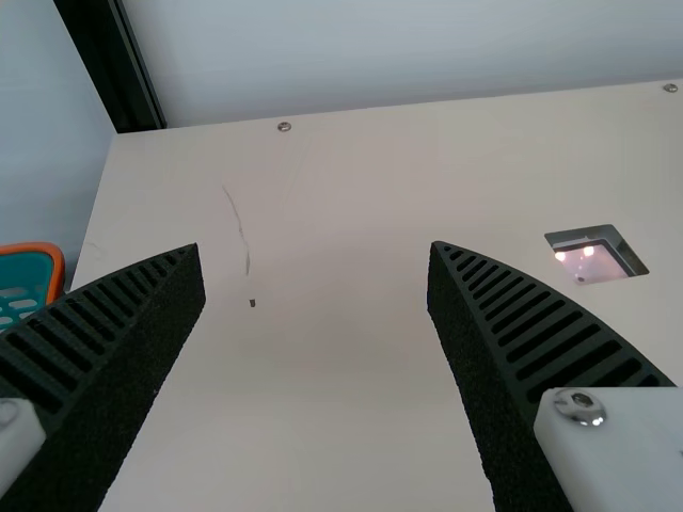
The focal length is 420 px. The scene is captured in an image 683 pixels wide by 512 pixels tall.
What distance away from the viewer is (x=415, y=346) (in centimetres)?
26.8

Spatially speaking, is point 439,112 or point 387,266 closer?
point 387,266

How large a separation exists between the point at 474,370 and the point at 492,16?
0.447 meters

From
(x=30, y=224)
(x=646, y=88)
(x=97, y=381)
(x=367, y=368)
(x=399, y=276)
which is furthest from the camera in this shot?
(x=30, y=224)

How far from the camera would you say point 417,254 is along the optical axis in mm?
314

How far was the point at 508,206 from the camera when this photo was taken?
348 mm

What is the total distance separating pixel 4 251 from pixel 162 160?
16.4cm

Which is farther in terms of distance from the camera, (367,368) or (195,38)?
(195,38)

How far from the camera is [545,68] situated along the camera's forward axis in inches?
19.03

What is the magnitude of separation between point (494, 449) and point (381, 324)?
192 mm

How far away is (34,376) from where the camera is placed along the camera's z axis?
0.248ft

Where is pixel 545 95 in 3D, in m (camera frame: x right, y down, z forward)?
(0.226, -0.170, 0.457)

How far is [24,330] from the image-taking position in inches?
3.41

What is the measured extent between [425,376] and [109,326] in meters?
0.203

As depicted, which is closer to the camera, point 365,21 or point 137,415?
point 137,415

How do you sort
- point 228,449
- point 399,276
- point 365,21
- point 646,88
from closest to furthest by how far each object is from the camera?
point 228,449
point 399,276
point 365,21
point 646,88

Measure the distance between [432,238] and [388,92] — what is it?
0.228 metres

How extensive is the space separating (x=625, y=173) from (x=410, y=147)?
19.7 centimetres

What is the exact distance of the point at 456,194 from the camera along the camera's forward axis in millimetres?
355

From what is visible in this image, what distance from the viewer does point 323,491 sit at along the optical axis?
8.51 inches

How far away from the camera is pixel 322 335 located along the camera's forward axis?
10.70 inches

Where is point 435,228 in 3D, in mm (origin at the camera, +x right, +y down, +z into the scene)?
(75, -16, 330)

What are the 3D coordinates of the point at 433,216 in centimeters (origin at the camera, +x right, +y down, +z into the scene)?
(7.5, -2.7, 33.9)
